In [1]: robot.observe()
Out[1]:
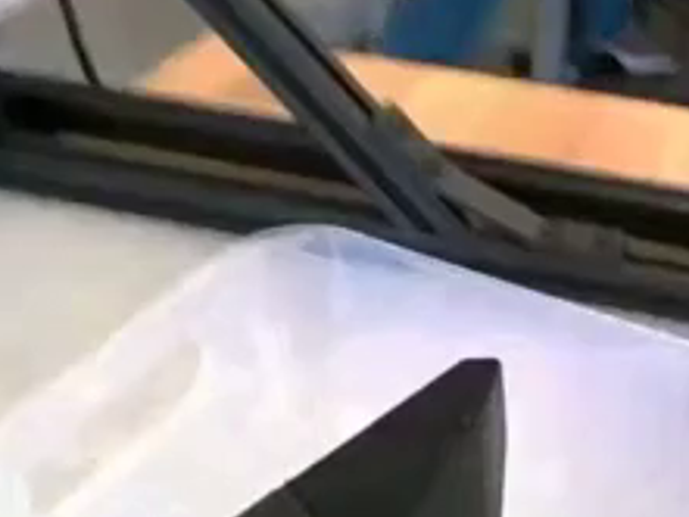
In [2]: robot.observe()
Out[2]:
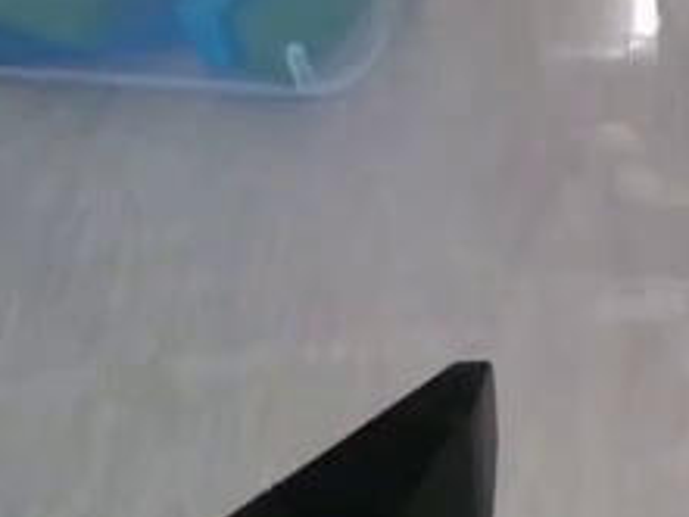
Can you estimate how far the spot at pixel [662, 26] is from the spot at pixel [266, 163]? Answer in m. approximately 0.135 meters
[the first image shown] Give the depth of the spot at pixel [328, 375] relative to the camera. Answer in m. approximately 0.362 meters
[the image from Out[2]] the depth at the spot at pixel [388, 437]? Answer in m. approximately 0.086 meters
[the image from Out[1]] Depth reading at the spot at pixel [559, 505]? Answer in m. approximately 0.306 meters
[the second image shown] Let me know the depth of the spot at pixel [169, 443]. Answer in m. approximately 0.275 meters
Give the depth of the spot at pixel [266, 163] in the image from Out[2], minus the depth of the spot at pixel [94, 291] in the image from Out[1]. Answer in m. -0.095 meters
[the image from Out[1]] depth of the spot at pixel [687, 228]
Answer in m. approximately 0.401 meters
